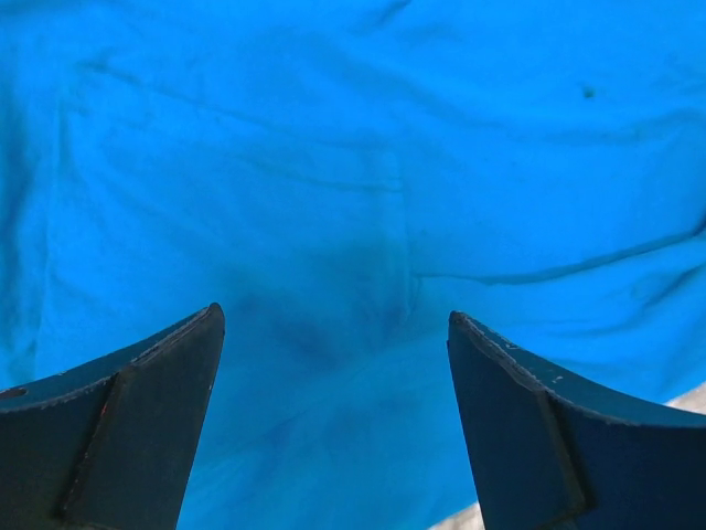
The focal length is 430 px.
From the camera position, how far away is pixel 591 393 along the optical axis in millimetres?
79

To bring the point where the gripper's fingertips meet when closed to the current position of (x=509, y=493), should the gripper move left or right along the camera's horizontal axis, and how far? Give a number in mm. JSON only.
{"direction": "right", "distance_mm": 40}

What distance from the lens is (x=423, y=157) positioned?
24.4 centimetres

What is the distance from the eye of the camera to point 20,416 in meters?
0.060

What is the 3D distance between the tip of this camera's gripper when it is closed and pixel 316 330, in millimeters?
73

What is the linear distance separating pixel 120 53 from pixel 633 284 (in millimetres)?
336

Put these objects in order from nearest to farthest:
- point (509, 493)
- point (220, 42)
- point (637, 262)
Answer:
point (509, 493) < point (220, 42) < point (637, 262)

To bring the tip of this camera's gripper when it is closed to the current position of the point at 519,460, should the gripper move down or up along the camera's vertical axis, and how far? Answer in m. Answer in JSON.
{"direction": "down", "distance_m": 0.021}

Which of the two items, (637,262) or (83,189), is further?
(637,262)

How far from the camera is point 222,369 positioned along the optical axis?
20.4cm

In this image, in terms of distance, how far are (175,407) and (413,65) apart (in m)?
0.217

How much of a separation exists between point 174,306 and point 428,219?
14.1cm

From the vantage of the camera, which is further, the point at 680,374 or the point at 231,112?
the point at 680,374

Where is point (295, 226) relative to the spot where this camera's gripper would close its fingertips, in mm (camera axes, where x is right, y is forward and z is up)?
(-23, 69, 38)

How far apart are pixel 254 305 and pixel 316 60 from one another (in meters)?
0.131

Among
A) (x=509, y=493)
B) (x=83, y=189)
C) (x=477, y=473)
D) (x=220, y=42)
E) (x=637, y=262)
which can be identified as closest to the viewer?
(x=509, y=493)

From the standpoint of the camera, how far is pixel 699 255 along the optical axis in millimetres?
321

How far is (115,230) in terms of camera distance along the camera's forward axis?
0.191m

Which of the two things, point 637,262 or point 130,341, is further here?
point 637,262

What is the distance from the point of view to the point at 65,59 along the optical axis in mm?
186

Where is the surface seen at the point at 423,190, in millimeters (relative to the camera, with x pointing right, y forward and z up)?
(40, 244, 44)

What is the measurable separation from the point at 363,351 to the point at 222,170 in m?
0.116

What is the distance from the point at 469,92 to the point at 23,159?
230mm

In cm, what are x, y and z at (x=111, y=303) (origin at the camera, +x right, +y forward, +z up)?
(-10.6, 18.9, -1.6)

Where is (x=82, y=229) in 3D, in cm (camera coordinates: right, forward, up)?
(-11.7, 18.6, 1.7)

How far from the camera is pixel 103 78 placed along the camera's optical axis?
19.1 centimetres

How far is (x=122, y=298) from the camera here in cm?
19.1
